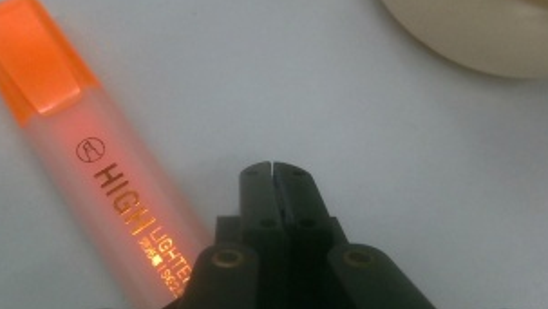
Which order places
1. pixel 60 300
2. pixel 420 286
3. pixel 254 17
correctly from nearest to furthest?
pixel 60 300 → pixel 420 286 → pixel 254 17

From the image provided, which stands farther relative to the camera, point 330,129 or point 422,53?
point 422,53

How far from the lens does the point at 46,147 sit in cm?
9.8

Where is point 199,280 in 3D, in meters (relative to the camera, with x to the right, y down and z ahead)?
(-0.012, 0.021, 0.063)

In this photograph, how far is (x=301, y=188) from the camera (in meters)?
0.088

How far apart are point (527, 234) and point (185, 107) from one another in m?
0.114

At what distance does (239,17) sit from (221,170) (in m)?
0.058

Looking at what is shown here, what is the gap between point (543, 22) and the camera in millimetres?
124

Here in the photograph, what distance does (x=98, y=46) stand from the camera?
0.122 metres

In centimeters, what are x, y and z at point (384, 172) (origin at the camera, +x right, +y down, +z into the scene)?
(3.4, 0.6, 12.7)

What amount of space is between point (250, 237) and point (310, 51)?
85 millimetres

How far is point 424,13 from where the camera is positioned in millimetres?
134

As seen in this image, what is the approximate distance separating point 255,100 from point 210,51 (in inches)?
0.90

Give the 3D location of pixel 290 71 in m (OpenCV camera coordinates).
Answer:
(0.005, -0.028, 0.135)

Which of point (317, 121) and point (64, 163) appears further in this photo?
point (317, 121)

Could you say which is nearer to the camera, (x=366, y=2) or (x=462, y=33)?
(x=462, y=33)

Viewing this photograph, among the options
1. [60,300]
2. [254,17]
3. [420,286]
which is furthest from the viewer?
[254,17]

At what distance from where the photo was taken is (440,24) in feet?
0.438

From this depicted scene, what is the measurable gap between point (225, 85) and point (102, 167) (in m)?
0.048

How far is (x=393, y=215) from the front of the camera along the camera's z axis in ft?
0.399

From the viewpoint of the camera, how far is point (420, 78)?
0.146m

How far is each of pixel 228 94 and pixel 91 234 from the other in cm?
5.9

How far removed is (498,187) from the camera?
134 mm
